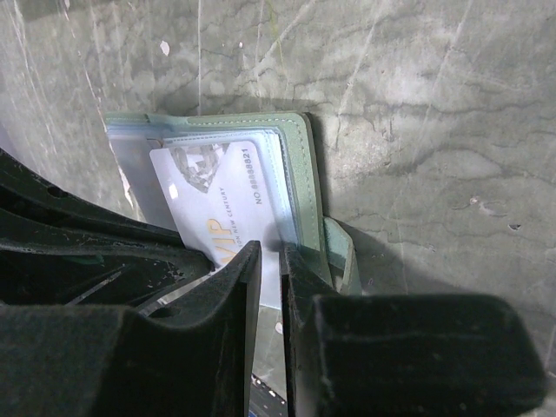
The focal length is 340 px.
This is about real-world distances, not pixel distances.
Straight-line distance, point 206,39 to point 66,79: twenty centimetres.
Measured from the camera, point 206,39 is fourteen centimetres away.
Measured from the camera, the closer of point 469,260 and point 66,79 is point 469,260.
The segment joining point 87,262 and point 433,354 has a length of sixteen centimetres.
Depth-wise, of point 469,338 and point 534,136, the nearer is point 469,338.
